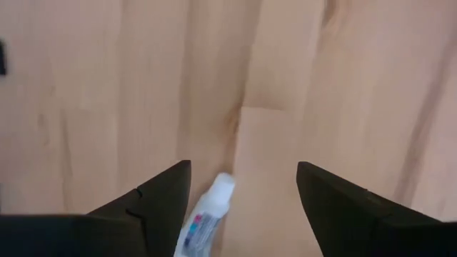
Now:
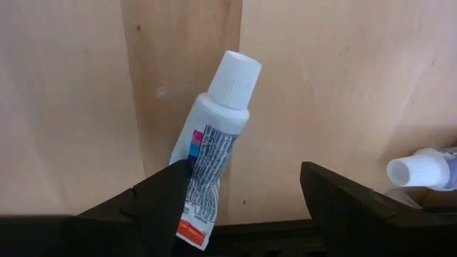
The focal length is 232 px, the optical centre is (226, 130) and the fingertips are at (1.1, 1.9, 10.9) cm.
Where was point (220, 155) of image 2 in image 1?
[209, 229]
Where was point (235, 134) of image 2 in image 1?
[219, 218]
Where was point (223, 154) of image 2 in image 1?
[211, 229]
